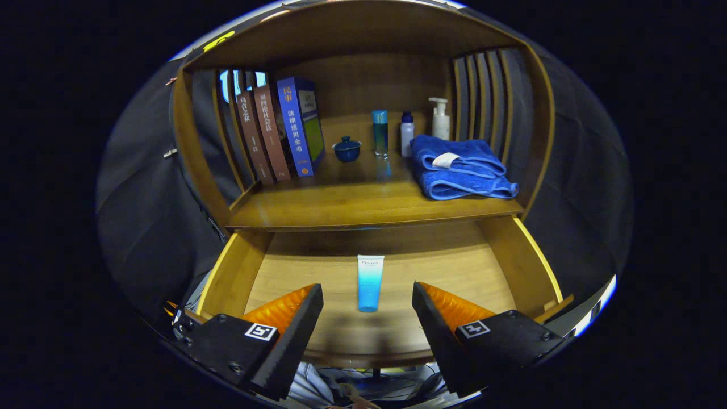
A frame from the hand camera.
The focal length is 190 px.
Estimate how far from the lens the folded blue towel at pixel (460, 167) is.
I'd say 26.2 centimeters.
Quick one: depth of the white pump bottle at pixel (439, 118)?
Depth: 38.0 centimeters.
In this picture, how far from the camera is the blue cap at pixel (406, 117)?
38.9 centimeters, roughly.
Find the depth of the single blue-and-white tube at pixel (370, 282).
The single blue-and-white tube at pixel (370, 282) sits about 28.2 centimeters away.
Estimate, in the real 3D scene, the distance from the countertop at pixel (352, 207) to the small blue lidded cup at pixel (346, 148).
I'd say 20.4 centimeters.
So how far away from us is the countertop at pixel (352, 207) in this picture?
Estimated at 28.1 centimeters.
Which one's further back, the spot at pixel (468, 292) or the small blue lidded cup at pixel (346, 148)?
The small blue lidded cup at pixel (346, 148) is further.
